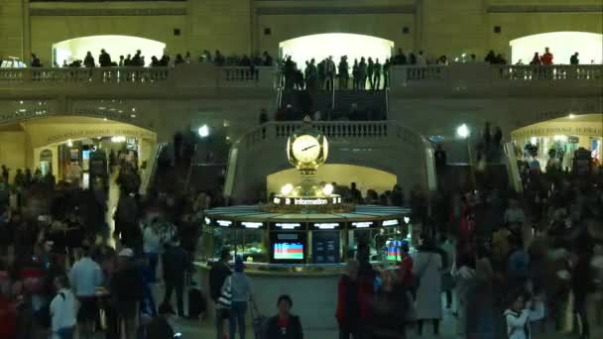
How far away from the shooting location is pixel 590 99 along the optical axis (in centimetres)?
3631

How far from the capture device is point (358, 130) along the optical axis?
32.8 metres

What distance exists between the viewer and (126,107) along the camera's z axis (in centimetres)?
3653

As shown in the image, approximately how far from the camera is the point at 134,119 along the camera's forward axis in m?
36.5

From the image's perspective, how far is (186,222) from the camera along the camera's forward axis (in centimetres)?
2052

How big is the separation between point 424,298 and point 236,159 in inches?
596

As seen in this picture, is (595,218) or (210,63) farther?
(210,63)

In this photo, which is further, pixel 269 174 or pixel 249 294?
pixel 269 174

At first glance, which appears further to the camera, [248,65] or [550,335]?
[248,65]

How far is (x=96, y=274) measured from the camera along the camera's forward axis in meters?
14.7

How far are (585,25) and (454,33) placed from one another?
15.0 ft

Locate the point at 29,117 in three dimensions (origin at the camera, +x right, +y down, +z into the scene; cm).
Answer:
(-802, -153, 3719)

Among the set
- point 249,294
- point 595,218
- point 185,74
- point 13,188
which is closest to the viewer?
point 249,294

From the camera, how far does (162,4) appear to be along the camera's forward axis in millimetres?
42031

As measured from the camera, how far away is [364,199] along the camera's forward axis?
1053 inches

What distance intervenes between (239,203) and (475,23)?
15048 mm

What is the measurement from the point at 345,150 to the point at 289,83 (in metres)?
5.05

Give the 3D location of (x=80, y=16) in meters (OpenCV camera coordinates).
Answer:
(-7.40, -5.14, 42.31)

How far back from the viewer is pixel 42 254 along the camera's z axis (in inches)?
633

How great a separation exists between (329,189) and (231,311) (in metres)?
3.95

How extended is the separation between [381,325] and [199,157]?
2131 cm

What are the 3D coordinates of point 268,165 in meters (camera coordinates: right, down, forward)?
(-0.85, -0.11, 32.34)

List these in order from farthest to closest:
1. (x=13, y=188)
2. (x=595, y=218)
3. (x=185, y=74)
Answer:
(x=185, y=74) > (x=13, y=188) > (x=595, y=218)
